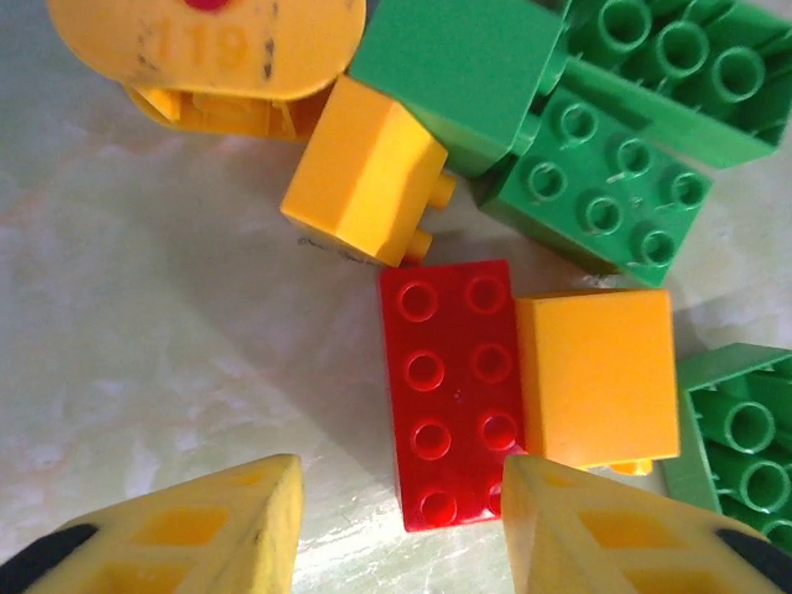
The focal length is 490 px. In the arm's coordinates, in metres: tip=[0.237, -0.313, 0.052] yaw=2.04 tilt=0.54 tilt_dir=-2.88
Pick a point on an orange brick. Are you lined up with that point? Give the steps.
Orange brick: at (597, 375)
Going straight down, the gripper lands at: (392, 426)
Gap right in the image ≈ 0.045 m
Gap up in the image ≈ 0.013 m
Image right, in the arm's axes = (cos(yaw), sin(yaw)) = (cos(2.04), sin(2.04)) = (-0.452, 0.892)
Image up, in the arm's axes = (-sin(yaw), cos(yaw)) = (-0.892, -0.452)
Move = gap right × image right + gap up × image up = 0.045 × (-0.452, 0.892) + 0.013 × (-0.892, -0.452) = (-0.032, 0.034) m
Goal = tip + move = (0.237, -0.313) + (-0.032, 0.034) = (0.205, -0.279) m
Length of the move = √((-0.032)² + 0.034²) = 0.047 m
Lined up (within 0.02 m)? 0.047 ≥ 0.02, so no
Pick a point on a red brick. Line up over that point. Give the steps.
Red brick: at (448, 394)
Going straight down, the gripper lands at: (392, 426)
Gap right in the image ≈ 0.013 m
Gap up in the image ≈ 0.008 m
Image right, in the arm's axes = (cos(yaw), sin(yaw)) = (cos(2.04), sin(2.04)) = (-0.452, 0.892)
Image up, in the arm's axes = (-sin(yaw), cos(yaw)) = (-0.892, -0.452)
Move = gap right × image right + gap up × image up = 0.013 × (-0.452, 0.892) + 0.008 × (-0.892, -0.452) = (-0.013, 0.008) m
Goal = tip + move = (0.237, -0.313) + (-0.013, 0.008) = (0.224, -0.305) m
Length of the move = √((-0.013)² + 0.008²) = 0.015 m
Lined up to begin with (within 0.02 m)? 0.015 < 0.02, so yes
